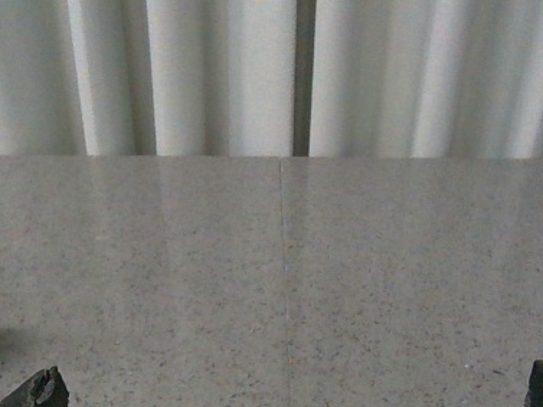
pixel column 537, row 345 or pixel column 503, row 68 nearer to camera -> pixel column 537, row 345
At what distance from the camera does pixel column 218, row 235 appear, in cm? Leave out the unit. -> 48.5
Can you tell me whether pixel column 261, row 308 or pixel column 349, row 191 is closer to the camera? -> pixel column 261, row 308
